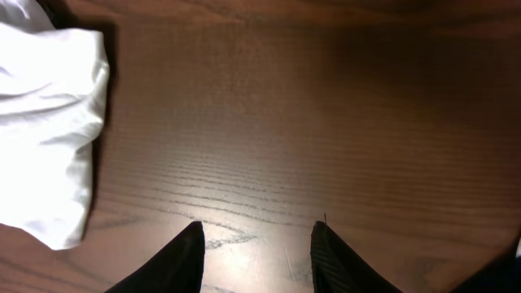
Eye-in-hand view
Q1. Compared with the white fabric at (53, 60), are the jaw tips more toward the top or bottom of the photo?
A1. bottom

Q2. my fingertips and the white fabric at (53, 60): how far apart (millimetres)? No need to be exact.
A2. roughly 235 mm

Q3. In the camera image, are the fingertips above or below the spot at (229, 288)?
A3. above

